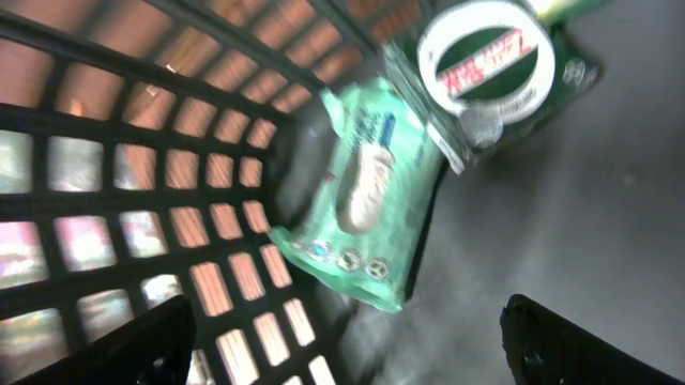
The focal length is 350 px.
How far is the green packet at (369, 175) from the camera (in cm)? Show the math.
Physical span ≈ 9.7 cm
Opposite edges: (329, 286), (399, 97)
Span in pixels = √((399 - 329)² + (286 - 97)²) = 202 px
Distance = focal length · physical span / span in pixels = 350 · 9.7 / 202 = 16.8 cm
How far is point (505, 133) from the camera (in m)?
0.150
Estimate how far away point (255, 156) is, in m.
0.211
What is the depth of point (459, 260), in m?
0.180
